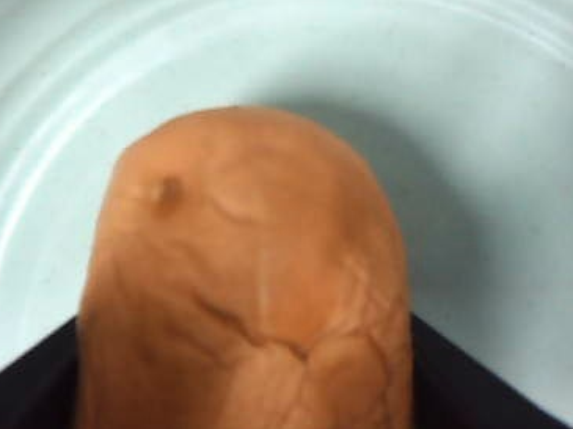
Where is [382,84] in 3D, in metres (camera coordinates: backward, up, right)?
(-0.136, 0.025, 0.018)

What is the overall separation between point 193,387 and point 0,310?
0.251 feet

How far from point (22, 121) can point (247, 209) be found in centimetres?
7.2

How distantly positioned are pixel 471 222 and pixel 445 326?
0.020 metres

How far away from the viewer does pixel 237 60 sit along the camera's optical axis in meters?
0.138

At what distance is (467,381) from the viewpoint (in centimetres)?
9.2

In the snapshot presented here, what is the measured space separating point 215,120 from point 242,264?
0.024m

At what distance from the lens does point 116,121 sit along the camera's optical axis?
14.1 cm

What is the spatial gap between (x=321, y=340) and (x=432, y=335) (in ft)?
0.072

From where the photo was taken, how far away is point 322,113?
0.138 m

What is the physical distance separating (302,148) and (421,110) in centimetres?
4.5

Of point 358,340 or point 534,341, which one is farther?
point 534,341

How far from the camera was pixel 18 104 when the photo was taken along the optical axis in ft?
0.458

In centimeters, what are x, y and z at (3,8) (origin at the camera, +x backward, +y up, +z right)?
(-13.1, 3.9, -5.4)

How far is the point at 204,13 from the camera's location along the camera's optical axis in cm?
13.7

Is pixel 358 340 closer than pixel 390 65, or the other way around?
pixel 358 340

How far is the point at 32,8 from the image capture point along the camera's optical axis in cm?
13.3

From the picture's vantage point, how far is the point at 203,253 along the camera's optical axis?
0.089 m

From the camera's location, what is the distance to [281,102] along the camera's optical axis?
138 millimetres

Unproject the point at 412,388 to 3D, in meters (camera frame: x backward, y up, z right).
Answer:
(-0.098, -0.023, 0.017)

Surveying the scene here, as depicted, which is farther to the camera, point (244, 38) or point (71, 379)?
point (244, 38)
